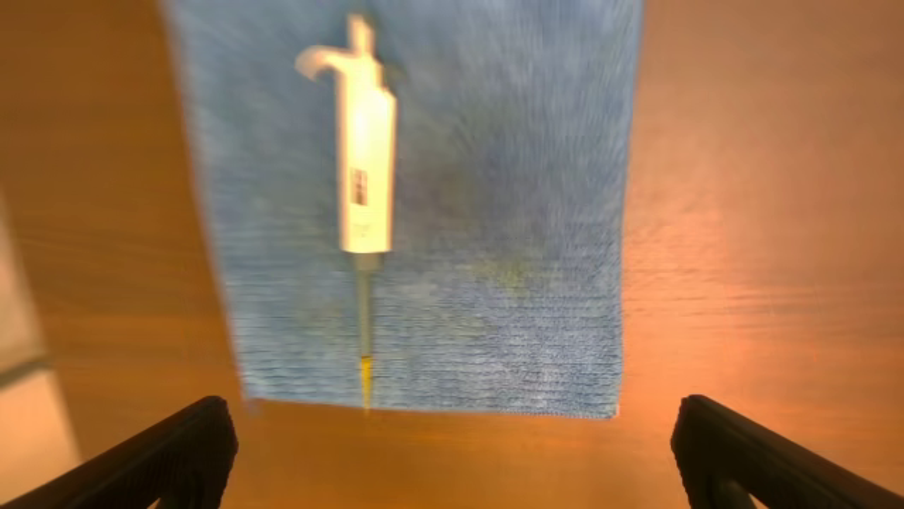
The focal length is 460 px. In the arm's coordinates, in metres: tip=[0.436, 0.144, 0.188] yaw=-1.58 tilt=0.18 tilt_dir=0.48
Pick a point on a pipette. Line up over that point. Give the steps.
Pipette: pixel (366, 142)
Where the gripper would land: (489, 220)
Gap right in the picture ≈ -0.066 m
Gap up in the picture ≈ 0.046 m
Picture right, in the arm's axes = (cos(yaw), sin(yaw)) = (cos(-1.58), sin(-1.58)) = (-0.009, -1.000)
Picture up, in the arm's axes = (-sin(yaw), cos(yaw)) = (1.000, -0.009)
Move = gap right · picture right + gap up · picture up = -0.066 · (-0.009, -1.000) + 0.046 · (1.000, -0.009) = (0.047, 0.066) m
New position = tip + move = (0.436, 0.144) + (0.047, 0.066) = (0.483, 0.210) m
Length of the move = √(0.047² + 0.066²) = 0.081 m
Already lined up (within 0.02 m)? 0.081 ≥ 0.02, so no
